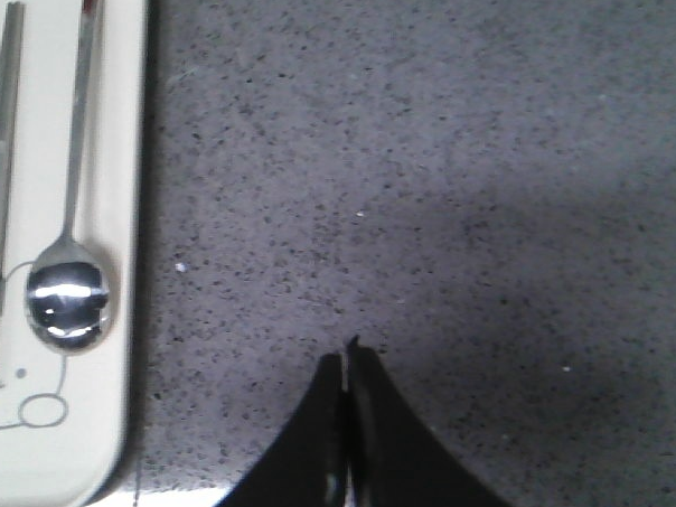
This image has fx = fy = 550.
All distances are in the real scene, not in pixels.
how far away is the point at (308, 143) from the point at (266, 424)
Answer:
12.6 centimetres
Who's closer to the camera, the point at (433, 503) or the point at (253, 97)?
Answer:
The point at (433, 503)
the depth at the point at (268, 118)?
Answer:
26.0 centimetres
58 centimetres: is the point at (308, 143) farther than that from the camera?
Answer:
No
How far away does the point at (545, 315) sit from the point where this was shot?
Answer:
23.4 centimetres
